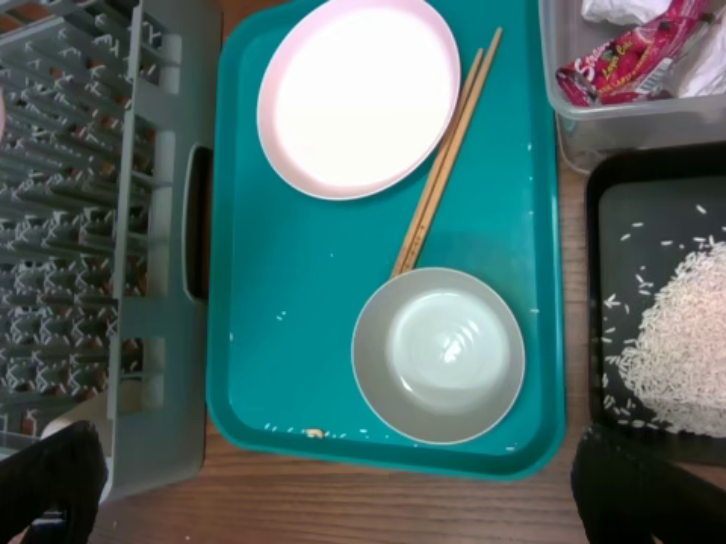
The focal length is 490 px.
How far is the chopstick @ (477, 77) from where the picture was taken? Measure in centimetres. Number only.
39.0
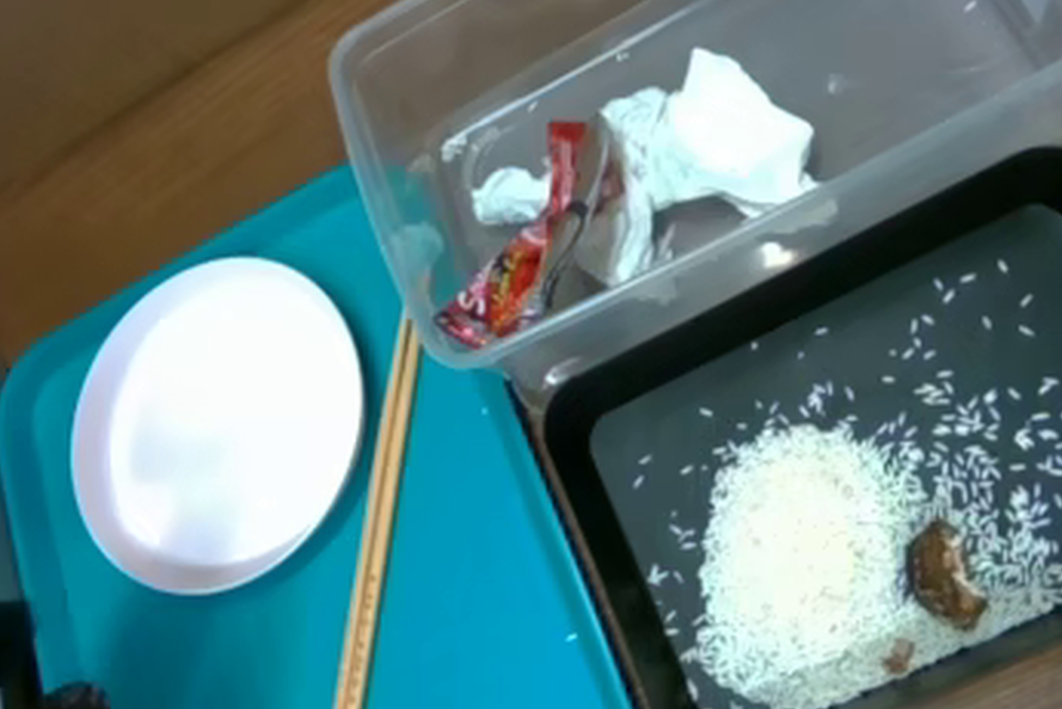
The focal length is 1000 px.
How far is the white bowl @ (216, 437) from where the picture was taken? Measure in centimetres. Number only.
56.0
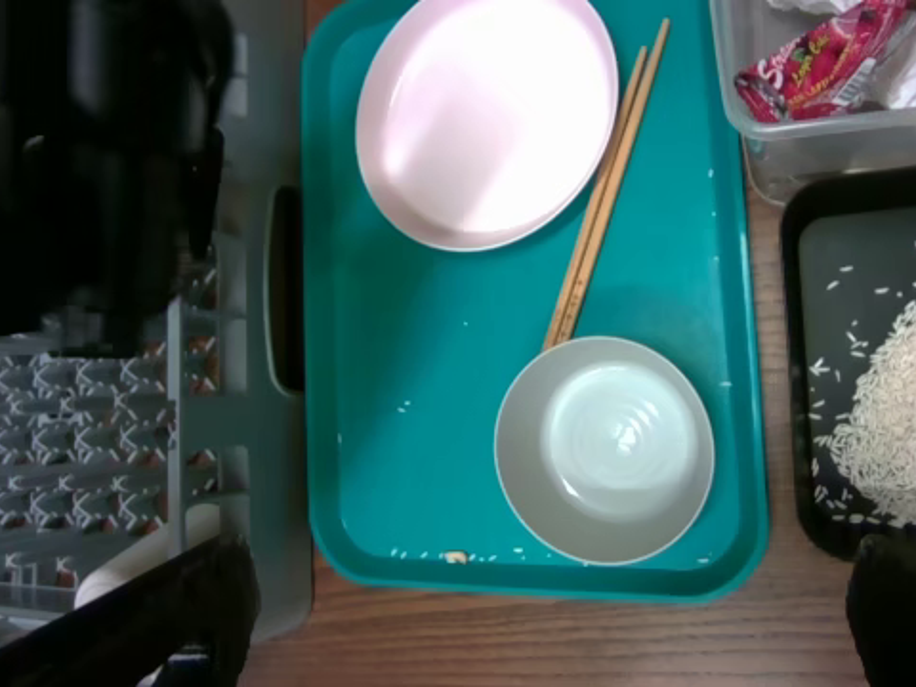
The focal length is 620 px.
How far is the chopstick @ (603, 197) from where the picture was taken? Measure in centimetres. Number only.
38.1
